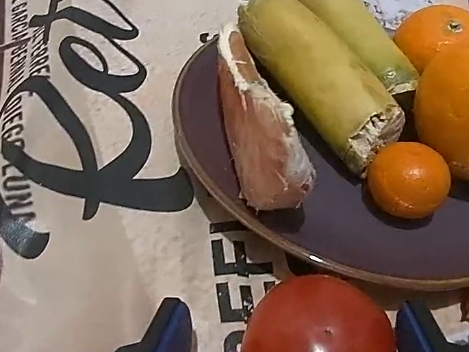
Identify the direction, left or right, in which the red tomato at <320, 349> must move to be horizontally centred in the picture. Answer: left
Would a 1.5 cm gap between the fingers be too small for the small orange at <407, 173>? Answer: yep
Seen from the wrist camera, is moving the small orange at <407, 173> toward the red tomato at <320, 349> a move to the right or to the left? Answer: left
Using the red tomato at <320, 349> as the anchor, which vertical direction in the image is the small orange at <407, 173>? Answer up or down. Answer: up
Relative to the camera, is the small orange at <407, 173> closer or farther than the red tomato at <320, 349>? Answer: farther
